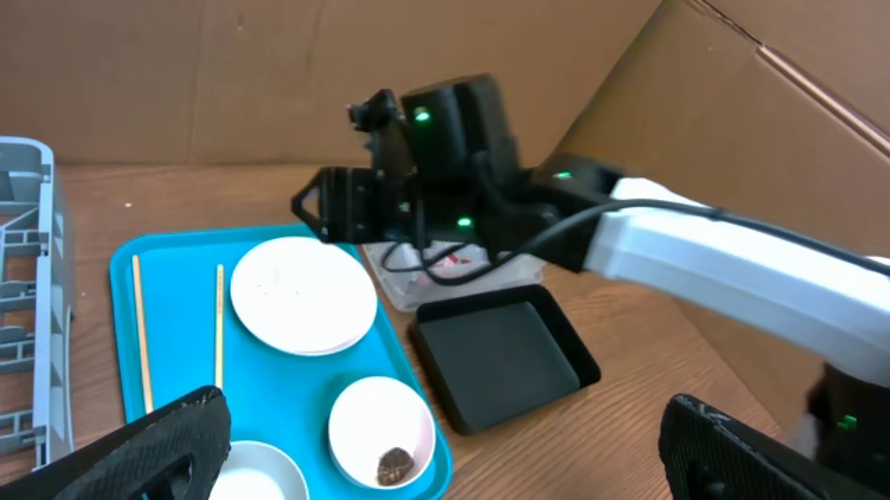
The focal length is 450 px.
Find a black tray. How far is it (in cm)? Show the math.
Position in the image: (508, 361)
Edge pixels: (480, 295), (529, 410)
Size in the image = sqrt((529 - 480)**2 + (410 - 295)**2) = 125 px
Physical size ~ 18.4 cm
Distance = focal length * physical size / size in the image = 450 * 18.4 / 125 = 66.2 cm
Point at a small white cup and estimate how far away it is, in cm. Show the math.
Position in the image: (381, 415)
Edge pixels: (328, 433), (434, 433)
Size in the image = 434 - 328 = 106 px
Physical size ~ 11.6 cm
Distance = focal length * physical size / size in the image = 450 * 11.6 / 106 = 49.2 cm
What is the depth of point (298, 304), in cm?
58.6
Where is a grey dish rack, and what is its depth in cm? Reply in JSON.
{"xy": [38, 296], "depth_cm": 37.7}
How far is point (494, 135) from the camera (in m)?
0.317
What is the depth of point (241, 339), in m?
0.529
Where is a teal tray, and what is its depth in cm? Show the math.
Position in the image: (282, 388)
Edge pixels: (122, 379), (405, 358)
Size in the image = sqrt((405 - 122)**2 + (379 - 358)**2) = 284 px
Physical size ~ 30.7 cm
Distance = focal length * physical size / size in the image = 450 * 30.7 / 284 = 48.6 cm
